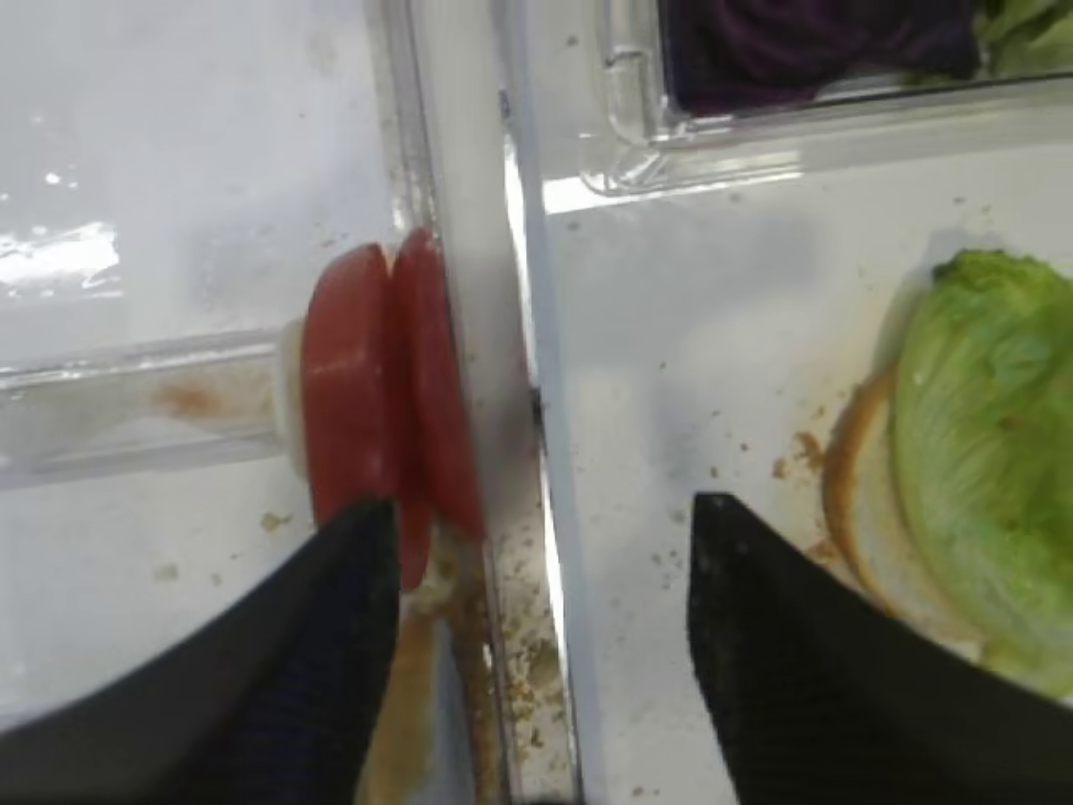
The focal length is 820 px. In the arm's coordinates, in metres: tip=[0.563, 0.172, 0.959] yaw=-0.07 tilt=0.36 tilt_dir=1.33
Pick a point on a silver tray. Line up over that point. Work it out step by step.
Silver tray: at (522, 386)
Going straight down, the gripper lands at: (512, 446)
Error right in the image ≈ 0.003 m
Error up in the image ≈ 0.018 m
Image right, in the arm's axes = (cos(yaw), sin(yaw)) = (cos(-0.07), sin(-0.07)) = (0.998, -0.070)
Image up, in the arm's axes = (-sin(yaw), cos(yaw)) = (0.070, 0.998)
Move = error right × image right + error up × image up = 0.003 × (0.998, -0.070) + 0.018 × (0.070, 0.998) = (0.004, 0.018) m
Target = tip + move = (0.563, 0.172) + (0.004, 0.018) = (0.567, 0.190) m
Length of the move = √(0.004² + 0.018²) = 0.018 m
Lined up to begin with (within 0.02 m)? 0.018 < 0.02, so yes
